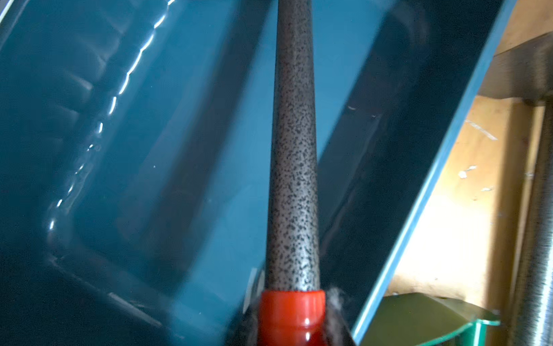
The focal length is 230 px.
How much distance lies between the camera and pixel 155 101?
7.79 inches

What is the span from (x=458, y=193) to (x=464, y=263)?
59mm

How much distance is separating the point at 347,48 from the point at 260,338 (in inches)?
8.42

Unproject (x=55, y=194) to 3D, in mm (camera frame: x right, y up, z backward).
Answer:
(-173, -16, -183)

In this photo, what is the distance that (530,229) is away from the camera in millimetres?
180

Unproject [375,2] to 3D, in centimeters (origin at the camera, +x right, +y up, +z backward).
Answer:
(8.9, 14.2, -20.6)

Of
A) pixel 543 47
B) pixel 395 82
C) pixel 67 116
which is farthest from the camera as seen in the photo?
pixel 395 82

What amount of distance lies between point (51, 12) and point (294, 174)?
176mm

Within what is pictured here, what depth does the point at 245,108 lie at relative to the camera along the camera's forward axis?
0.655ft

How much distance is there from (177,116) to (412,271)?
9.44 inches

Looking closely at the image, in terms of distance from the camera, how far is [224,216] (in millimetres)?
193

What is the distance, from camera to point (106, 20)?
0.567ft

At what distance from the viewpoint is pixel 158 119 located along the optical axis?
19.7 centimetres

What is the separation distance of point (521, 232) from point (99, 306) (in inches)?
14.19

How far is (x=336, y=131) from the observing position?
0.654 feet

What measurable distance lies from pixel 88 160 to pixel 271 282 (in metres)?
0.19

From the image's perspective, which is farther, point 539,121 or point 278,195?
point 539,121

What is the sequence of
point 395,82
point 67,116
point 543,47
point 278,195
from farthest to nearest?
1. point 395,82
2. point 67,116
3. point 543,47
4. point 278,195

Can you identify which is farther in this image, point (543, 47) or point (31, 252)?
point (31, 252)

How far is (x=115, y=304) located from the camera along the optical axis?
0.18 m

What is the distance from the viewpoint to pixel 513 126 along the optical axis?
203 millimetres

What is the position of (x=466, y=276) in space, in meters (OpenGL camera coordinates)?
(0.171, -0.087, -0.194)
